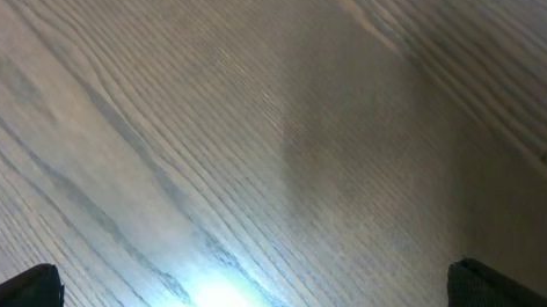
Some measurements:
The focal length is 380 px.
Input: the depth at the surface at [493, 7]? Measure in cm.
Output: 28 centimeters.
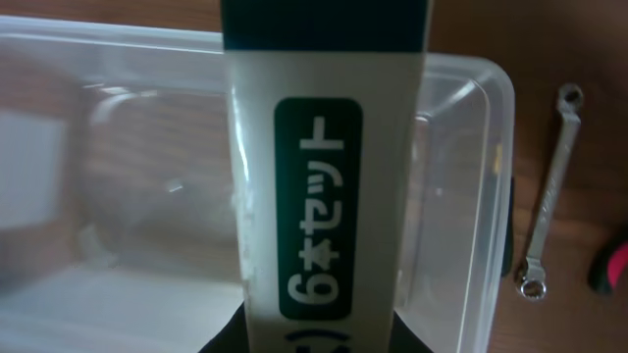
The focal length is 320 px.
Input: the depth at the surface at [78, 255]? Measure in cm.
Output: 28 centimeters.
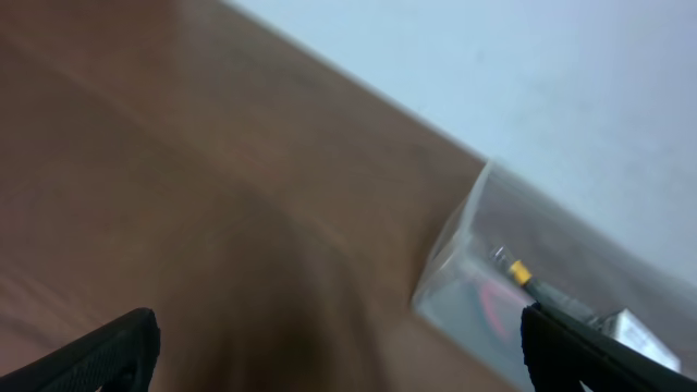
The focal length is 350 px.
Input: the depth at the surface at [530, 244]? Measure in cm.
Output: 50 centimeters.
